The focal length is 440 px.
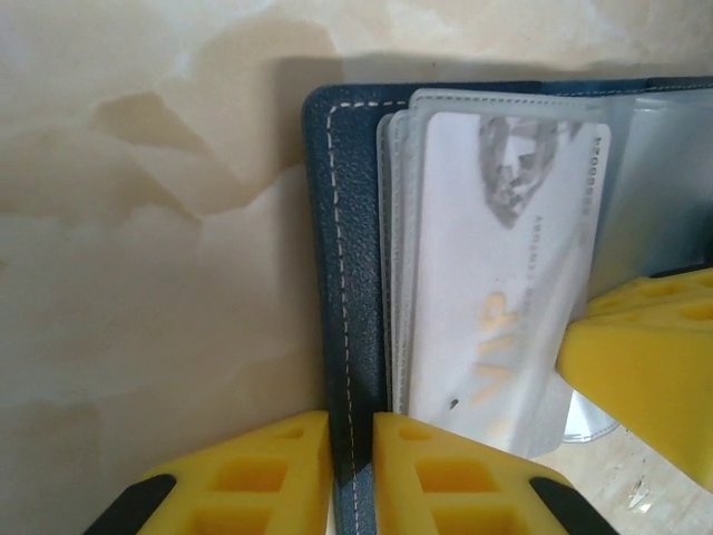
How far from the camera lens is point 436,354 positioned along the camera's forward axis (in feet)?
0.29

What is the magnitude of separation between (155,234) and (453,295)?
5.5 centimetres

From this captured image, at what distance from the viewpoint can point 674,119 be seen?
126 mm

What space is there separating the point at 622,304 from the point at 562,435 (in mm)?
40

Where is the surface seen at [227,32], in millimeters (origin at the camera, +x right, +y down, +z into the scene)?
(-19, -37, 67)

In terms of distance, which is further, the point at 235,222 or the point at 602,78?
the point at 602,78

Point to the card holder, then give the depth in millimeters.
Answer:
[335, 223], 74 millimeters

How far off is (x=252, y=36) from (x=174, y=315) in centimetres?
4.7

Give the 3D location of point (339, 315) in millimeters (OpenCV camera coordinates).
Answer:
(-2, 8, 78)

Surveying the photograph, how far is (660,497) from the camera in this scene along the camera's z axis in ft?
0.65

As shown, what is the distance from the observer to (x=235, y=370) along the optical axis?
8.0 cm

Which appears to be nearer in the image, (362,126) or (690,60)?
(362,126)

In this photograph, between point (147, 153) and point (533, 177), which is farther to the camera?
point (533, 177)

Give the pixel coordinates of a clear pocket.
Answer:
(652, 190)

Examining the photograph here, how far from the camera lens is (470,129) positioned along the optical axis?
7.9 centimetres

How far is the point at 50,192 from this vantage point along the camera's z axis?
0.06 metres

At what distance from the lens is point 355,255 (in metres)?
0.08

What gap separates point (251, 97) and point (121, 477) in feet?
0.22

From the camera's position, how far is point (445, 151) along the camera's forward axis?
0.253ft
